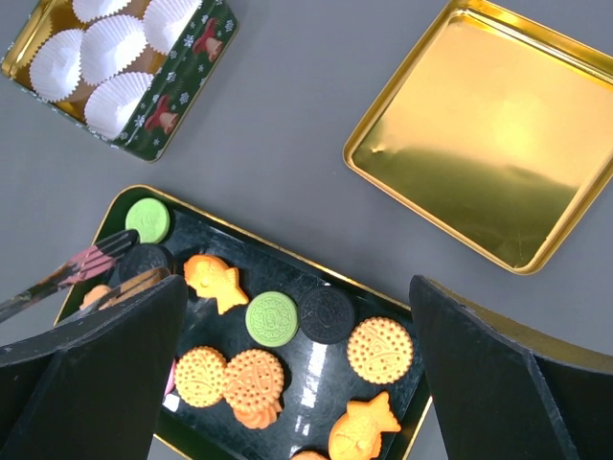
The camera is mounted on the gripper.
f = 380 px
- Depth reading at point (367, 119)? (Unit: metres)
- 0.318 meters
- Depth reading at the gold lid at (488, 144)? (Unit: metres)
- 0.296 meters
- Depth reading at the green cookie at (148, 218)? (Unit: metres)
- 0.346 meters
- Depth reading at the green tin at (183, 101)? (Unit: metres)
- 0.355 meters
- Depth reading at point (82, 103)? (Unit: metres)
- 0.359 meters
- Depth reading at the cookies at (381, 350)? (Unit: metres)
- 0.281 meters
